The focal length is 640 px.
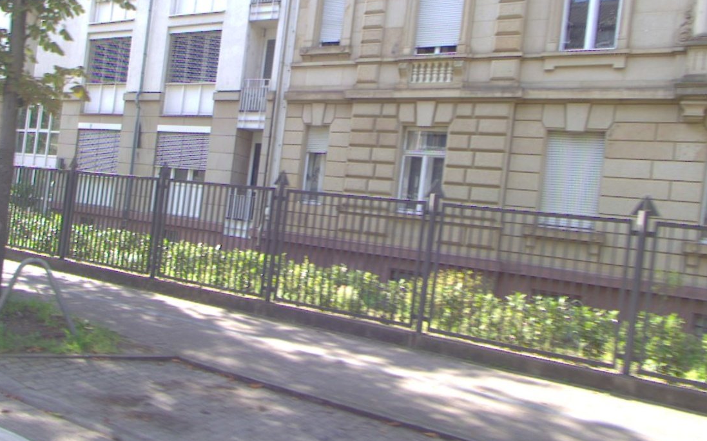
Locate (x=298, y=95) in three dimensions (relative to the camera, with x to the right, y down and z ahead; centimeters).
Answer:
(-146, -317, 1680)

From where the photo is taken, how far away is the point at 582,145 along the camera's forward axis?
45.6 feet

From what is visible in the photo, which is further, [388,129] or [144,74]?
[144,74]

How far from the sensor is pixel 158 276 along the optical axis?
36.2ft

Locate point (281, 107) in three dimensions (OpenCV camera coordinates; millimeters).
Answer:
(-1981, -2942, 17243)

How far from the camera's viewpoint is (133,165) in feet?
64.0

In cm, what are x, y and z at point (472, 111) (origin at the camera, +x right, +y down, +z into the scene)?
(265, -234, 1461)

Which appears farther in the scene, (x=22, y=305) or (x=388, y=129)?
(x=388, y=129)

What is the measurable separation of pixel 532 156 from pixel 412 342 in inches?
271

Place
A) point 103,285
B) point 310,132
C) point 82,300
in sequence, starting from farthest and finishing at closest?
point 310,132, point 103,285, point 82,300

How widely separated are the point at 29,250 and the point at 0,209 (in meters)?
9.40

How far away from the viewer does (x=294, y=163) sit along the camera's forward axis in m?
16.9

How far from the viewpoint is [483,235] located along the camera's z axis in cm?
1423

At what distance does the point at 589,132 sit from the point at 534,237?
2376 mm

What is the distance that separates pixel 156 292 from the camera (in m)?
10.7

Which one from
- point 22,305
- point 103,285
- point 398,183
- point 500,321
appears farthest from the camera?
point 398,183

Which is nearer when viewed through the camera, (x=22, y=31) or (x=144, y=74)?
(x=22, y=31)

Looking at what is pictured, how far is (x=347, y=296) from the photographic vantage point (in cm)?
978

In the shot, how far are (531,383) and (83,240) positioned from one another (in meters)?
8.84

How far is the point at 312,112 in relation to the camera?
16744mm

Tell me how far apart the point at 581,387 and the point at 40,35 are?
7.16 m

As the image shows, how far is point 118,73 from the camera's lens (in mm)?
20532

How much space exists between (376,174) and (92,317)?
889cm
